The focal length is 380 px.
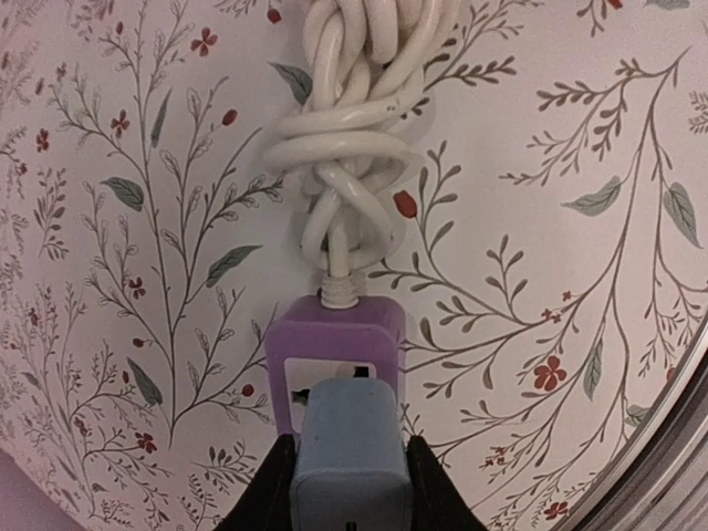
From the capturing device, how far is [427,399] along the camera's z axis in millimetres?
157

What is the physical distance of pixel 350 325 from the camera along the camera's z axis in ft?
0.41

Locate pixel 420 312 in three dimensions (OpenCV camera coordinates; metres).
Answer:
(0.028, 0.021, 0.150)

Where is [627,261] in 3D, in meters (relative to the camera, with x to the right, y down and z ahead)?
(0.115, 0.001, 0.128)

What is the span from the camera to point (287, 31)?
13.9cm

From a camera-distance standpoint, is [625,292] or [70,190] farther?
[70,190]

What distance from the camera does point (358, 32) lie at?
3.90 inches

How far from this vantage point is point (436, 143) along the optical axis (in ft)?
0.45

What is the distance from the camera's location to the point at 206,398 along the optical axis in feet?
0.60

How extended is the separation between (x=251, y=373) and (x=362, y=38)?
151 mm

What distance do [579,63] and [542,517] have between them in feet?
0.74

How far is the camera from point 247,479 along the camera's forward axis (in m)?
0.19

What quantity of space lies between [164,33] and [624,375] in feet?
0.90

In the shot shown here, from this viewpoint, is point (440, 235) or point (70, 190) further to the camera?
point (70, 190)

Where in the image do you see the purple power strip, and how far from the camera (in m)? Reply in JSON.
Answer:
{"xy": [333, 344], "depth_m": 0.127}

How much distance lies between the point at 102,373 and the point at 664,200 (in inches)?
12.54

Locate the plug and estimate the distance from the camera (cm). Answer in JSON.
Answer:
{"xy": [345, 458], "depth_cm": 7.4}

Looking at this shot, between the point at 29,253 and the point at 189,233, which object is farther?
the point at 29,253

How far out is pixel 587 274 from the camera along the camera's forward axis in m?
0.13
